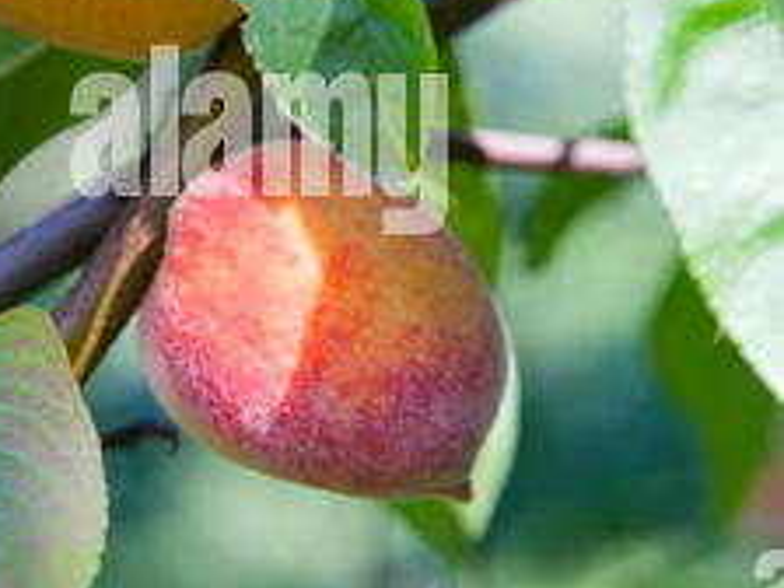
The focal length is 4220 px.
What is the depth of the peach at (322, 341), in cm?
67.8
